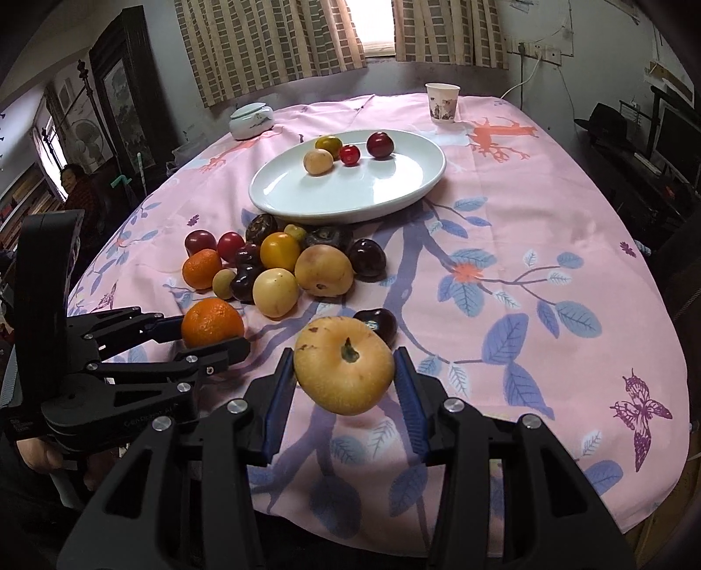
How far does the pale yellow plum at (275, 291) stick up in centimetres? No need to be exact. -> 3 cm
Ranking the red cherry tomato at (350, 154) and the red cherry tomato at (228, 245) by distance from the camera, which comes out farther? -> The red cherry tomato at (350, 154)
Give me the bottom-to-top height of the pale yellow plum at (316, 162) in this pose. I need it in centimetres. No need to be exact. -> 3 cm
